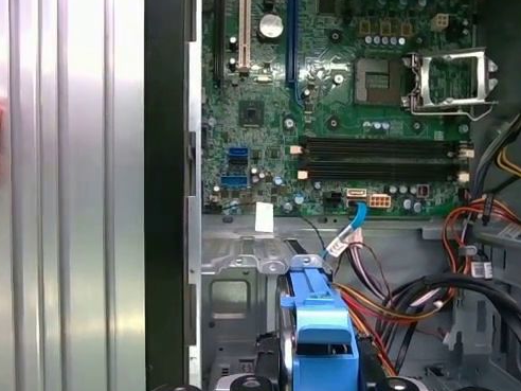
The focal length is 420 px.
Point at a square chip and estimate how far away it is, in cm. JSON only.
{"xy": [378, 76], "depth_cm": 36.9}
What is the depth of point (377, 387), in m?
0.113
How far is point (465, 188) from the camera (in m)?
0.376
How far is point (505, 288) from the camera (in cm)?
32.4
